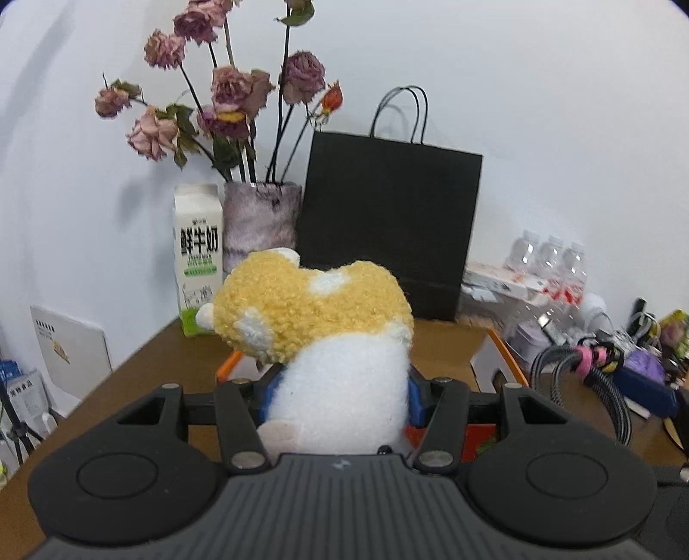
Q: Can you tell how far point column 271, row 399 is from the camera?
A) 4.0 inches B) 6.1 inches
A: A) 4.0 inches
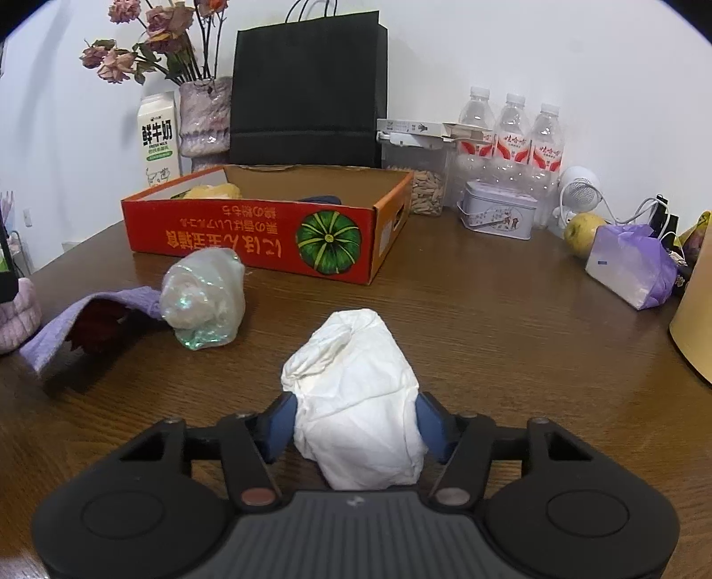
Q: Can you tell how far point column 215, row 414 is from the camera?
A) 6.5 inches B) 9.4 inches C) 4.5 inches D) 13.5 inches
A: A) 6.5 inches
